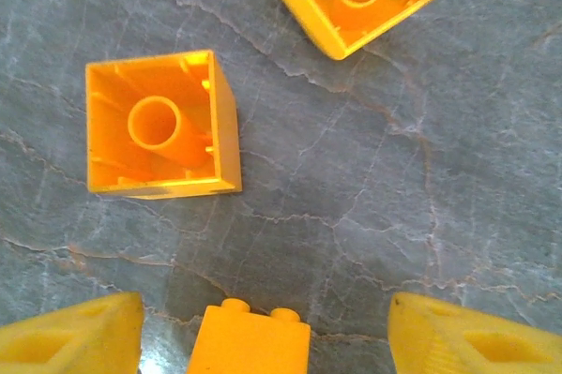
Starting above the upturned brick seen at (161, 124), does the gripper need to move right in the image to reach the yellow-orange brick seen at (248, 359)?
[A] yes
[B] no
A

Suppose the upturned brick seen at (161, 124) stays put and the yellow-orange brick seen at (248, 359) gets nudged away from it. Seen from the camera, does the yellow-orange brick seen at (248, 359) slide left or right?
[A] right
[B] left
A

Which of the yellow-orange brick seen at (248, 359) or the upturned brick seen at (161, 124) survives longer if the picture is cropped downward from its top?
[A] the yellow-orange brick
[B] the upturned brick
A

